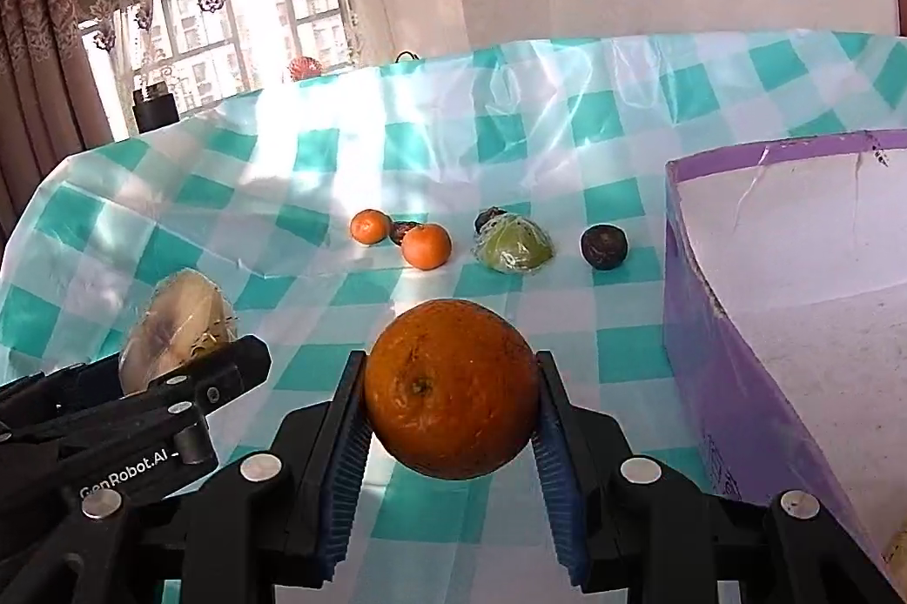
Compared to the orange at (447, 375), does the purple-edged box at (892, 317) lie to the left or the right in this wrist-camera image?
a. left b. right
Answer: b. right
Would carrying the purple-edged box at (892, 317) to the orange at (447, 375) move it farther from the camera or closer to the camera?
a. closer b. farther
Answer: a. closer
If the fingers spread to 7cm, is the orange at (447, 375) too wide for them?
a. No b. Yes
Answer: a. No
